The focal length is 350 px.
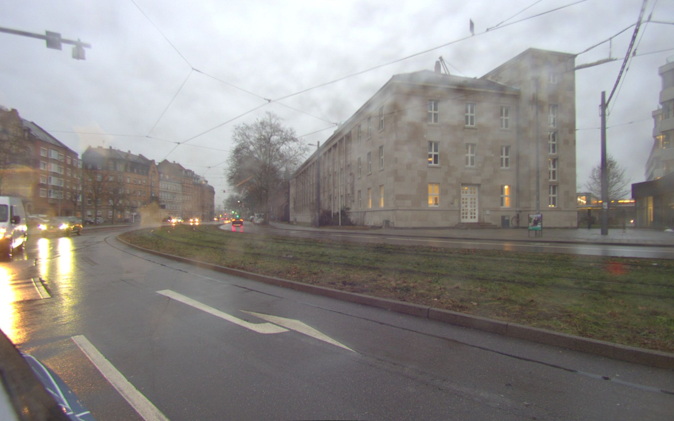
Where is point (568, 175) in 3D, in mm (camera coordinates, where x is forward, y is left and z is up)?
(31394, -21237, 2940)

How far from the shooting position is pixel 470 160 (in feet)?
102

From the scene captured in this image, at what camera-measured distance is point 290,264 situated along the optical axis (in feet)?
32.8

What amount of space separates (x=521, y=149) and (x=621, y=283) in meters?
28.0

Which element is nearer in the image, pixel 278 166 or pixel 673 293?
pixel 673 293

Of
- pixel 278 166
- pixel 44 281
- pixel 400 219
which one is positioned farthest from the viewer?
pixel 278 166

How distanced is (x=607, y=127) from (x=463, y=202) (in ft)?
37.8

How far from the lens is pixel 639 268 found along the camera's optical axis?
8.67 m

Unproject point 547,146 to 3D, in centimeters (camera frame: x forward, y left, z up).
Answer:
(3093, -1901, 537)

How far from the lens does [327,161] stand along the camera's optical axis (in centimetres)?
5369

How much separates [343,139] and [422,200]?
18345 millimetres

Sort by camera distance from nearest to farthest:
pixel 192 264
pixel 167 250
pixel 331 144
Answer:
pixel 192 264 < pixel 167 250 < pixel 331 144

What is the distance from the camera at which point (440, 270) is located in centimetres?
859

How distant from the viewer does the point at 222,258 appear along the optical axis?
11382 millimetres

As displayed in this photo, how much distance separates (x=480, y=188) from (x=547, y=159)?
6.33 metres

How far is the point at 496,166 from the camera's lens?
31.4m

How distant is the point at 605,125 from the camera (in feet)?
72.6

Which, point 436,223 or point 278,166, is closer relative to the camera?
point 436,223

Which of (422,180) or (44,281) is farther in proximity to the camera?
(422,180)

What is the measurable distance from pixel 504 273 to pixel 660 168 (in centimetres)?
7700

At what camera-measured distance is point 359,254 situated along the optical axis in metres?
12.7

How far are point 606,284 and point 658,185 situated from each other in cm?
4953

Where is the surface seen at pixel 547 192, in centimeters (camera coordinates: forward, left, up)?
(3084, -1895, 148)
